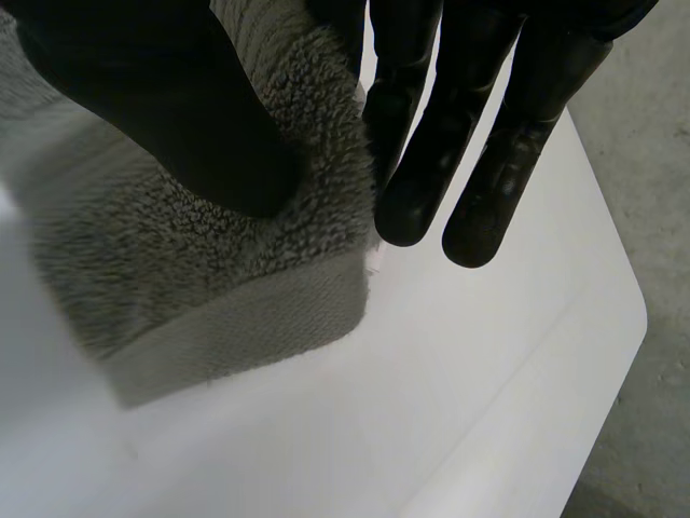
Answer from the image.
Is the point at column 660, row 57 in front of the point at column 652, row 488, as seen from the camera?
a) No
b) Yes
b
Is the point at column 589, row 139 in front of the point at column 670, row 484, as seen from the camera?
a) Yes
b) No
a
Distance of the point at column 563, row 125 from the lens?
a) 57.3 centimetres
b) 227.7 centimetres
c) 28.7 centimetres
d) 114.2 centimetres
a
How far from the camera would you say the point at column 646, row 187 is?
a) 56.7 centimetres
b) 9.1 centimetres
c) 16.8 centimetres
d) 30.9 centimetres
a
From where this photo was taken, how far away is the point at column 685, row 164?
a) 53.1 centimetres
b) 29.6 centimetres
a
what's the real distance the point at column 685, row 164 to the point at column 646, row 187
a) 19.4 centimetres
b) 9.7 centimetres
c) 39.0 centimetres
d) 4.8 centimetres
d
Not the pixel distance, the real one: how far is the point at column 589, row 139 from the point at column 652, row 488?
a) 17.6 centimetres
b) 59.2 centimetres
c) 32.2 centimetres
b
